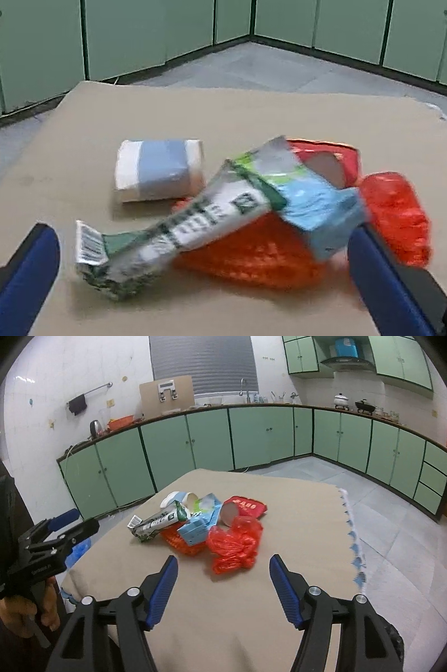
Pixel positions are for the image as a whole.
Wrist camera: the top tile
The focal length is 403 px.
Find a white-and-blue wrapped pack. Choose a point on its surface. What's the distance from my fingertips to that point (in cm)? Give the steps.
Where the fingertips would meet: at (203, 229), depth ≈ 13.1 cm
White-and-blue wrapped pack: at (159, 169), depth ≈ 33.2 cm
Forward = object depth − fingertip depth = 33.2 − 13.1 = 20.1 cm
Right of the fingertips ≈ -3.7 cm
Down from the fingertips ≈ 0.3 cm
Distance = √(forward² + right² + down²) = √(20.1² + (-3.7)² + 0.3²) = 20.4 cm
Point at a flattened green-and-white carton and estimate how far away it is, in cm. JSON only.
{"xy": [176, 231], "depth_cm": 24.9}
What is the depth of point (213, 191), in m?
0.266
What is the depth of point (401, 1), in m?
2.027
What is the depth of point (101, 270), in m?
0.234
